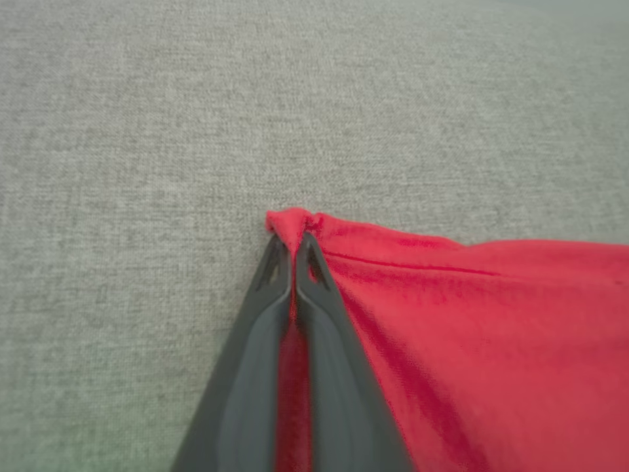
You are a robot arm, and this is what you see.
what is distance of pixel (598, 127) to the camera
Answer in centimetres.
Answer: Maybe 13.8 centimetres.
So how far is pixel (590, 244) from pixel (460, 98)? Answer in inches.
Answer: roughly 2.7 inches
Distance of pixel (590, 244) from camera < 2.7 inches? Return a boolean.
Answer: false
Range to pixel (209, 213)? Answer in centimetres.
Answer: It's about 8.9 centimetres away.
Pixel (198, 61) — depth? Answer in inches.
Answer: It's about 4.3 inches away.
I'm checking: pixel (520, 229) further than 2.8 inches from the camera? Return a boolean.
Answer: true
